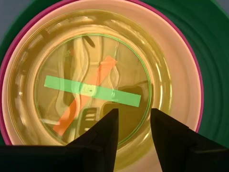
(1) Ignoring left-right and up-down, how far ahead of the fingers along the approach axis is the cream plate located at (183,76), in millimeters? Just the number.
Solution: 47
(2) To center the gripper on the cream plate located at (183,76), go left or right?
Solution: right
